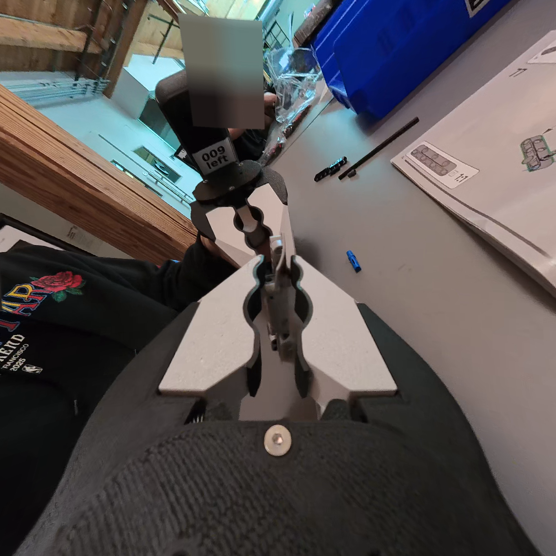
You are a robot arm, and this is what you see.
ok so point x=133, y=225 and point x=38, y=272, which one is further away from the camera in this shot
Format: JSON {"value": "point x=133, y=225"}
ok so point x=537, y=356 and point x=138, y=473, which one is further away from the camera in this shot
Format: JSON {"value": "point x=537, y=356"}
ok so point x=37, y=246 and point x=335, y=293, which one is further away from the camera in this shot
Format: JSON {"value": "point x=37, y=246"}
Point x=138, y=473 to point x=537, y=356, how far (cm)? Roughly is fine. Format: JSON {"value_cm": 13}
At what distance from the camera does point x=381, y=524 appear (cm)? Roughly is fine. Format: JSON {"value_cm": 4}
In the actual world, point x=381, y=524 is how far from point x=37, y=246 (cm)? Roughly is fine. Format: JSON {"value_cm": 49}
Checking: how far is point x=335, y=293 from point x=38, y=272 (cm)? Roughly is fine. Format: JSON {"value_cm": 40}
